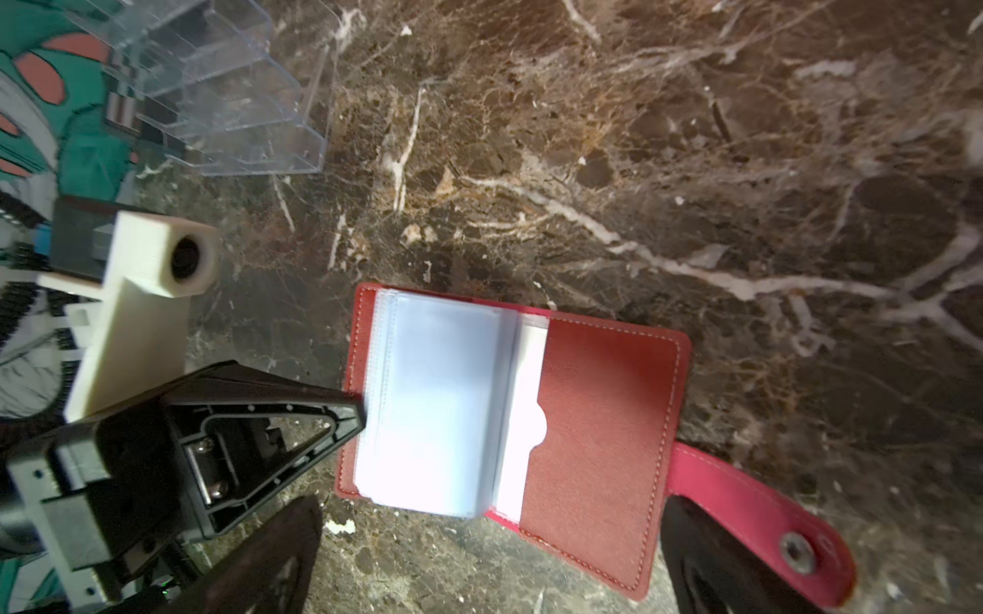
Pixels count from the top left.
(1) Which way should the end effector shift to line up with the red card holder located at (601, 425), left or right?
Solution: Right
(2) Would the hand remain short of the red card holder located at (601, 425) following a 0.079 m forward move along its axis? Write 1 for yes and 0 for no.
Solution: 0
